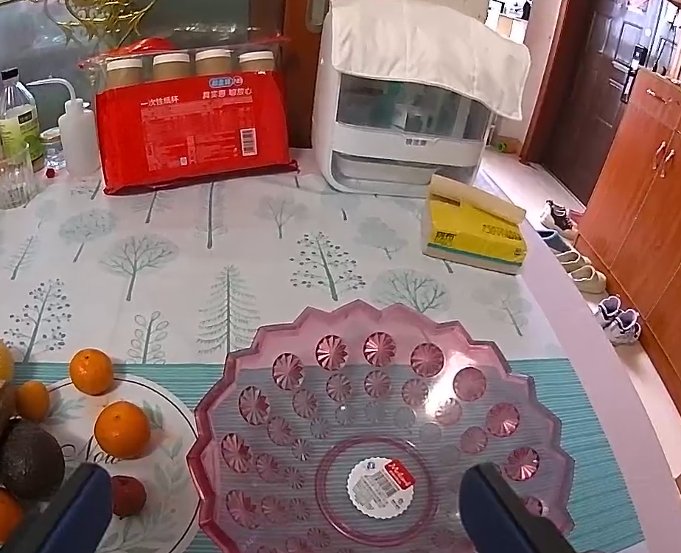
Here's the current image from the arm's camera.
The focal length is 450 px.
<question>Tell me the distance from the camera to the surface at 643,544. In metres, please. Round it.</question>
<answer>Its depth is about 0.30 m.</answer>
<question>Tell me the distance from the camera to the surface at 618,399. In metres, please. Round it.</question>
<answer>Its depth is about 0.44 m.</answer>
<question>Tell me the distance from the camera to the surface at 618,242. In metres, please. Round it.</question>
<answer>Its depth is about 1.90 m.</answer>
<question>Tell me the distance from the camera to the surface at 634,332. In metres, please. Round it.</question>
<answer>Its depth is about 1.68 m.</answer>
